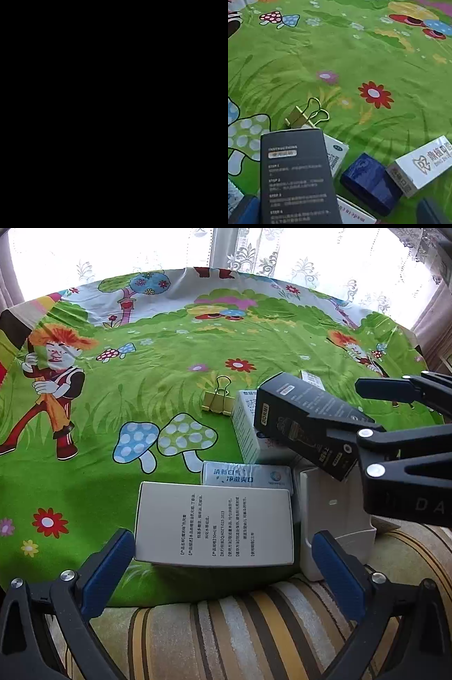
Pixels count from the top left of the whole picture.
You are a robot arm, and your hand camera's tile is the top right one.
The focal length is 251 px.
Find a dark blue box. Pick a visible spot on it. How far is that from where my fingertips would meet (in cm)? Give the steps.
Where the fingertips would meet: pixel (341, 199), depth ≈ 12.9 cm
Dark blue box: pixel (370, 181), depth ≈ 19.3 cm
Ahead = object depth - fingertip depth = 19.3 - 12.9 = 6.4 cm
Right of the fingertips ≈ 2.3 cm
Down from the fingertips ≈ 0.4 cm
Distance = √(ahead² + right² + down²) = √(6.4² + 2.3² + 0.4²) = 6.8 cm
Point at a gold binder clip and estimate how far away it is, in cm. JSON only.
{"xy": [308, 117], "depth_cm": 25.1}
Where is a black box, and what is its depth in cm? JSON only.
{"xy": [300, 203], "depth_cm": 11.8}
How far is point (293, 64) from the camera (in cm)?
28.8
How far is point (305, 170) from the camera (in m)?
0.130
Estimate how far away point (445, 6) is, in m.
0.403
